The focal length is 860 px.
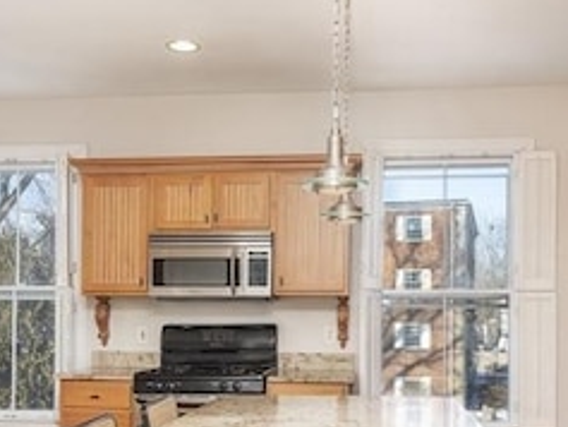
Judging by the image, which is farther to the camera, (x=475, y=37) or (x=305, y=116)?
(x=305, y=116)

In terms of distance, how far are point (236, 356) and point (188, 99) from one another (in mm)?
1632

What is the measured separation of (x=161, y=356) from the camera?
519 cm

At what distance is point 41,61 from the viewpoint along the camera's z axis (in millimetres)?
4623

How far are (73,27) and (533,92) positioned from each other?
277 cm

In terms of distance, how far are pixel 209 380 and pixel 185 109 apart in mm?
1751

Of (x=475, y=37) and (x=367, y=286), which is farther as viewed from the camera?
(x=367, y=286)

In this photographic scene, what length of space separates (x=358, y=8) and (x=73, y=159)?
2036mm

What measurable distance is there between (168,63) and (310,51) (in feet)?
2.55

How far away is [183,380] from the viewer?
4701mm

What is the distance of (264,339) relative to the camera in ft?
17.0

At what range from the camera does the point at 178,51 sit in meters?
4.52

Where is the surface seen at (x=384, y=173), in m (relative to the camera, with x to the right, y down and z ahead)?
(0.59, -0.23, 5.36)

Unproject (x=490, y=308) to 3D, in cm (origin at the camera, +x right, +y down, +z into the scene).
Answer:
(122, 58, 530)

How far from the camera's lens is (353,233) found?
5.19 meters

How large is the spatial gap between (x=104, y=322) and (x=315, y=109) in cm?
185

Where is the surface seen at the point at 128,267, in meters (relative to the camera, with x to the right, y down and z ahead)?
(-0.92, 0.32, 4.99)

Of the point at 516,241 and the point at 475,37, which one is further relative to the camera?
the point at 516,241

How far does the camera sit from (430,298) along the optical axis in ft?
17.4

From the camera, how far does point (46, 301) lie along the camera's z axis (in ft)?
17.7

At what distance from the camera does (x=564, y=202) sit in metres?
5.29
